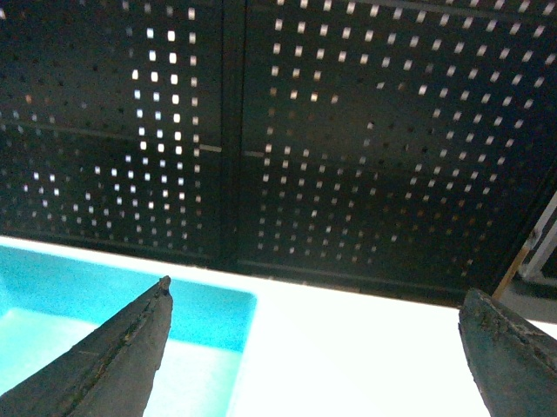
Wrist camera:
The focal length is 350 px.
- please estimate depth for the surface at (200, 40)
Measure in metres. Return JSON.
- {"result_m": 0.594}
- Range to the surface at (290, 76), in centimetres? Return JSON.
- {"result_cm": 61.5}
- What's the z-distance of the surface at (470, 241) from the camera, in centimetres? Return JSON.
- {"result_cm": 77.6}
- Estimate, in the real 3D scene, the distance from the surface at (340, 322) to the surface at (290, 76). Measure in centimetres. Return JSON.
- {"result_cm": 42.3}
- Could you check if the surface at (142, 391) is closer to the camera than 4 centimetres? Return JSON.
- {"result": false}
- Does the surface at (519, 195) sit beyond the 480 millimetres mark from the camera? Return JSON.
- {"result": true}
